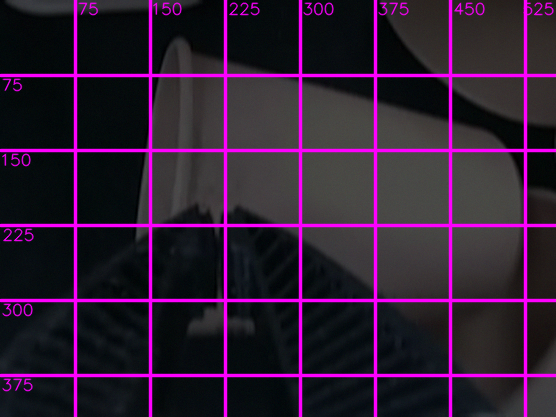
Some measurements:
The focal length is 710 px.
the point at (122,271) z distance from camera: 11 cm
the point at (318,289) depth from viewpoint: 11 cm
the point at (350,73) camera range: 22 cm
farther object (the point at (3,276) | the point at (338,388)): the point at (3,276)
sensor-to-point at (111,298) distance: 11 cm
